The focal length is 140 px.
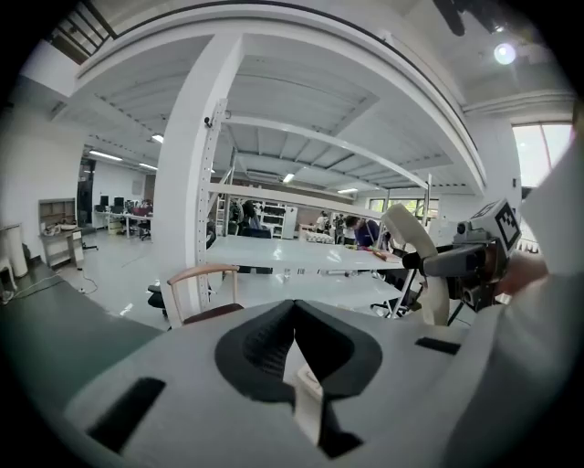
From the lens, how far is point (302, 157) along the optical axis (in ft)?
3.994

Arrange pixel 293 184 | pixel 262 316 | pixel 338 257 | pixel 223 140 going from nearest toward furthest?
pixel 262 316 → pixel 338 257 → pixel 223 140 → pixel 293 184

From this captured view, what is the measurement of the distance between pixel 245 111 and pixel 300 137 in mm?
1834

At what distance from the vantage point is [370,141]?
6.902ft

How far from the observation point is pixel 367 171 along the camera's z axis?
1228 mm

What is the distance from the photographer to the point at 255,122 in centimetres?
67.0

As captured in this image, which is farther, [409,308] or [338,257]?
[409,308]

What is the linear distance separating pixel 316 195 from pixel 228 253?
15.959ft

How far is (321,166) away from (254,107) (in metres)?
1.575

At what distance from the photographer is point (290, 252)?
1085mm

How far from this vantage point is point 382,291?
51.15 inches

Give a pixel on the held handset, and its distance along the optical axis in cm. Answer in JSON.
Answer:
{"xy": [412, 242], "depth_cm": 15.8}

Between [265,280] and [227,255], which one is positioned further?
[265,280]

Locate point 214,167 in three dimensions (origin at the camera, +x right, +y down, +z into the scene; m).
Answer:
(-2.927, -2.512, 4.616)

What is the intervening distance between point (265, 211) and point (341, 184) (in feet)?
10.423

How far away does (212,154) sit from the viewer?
0.664m

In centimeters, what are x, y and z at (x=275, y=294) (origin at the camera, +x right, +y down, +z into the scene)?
(-13.9, 54.6, 114.5)

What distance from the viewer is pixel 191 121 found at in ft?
1.647
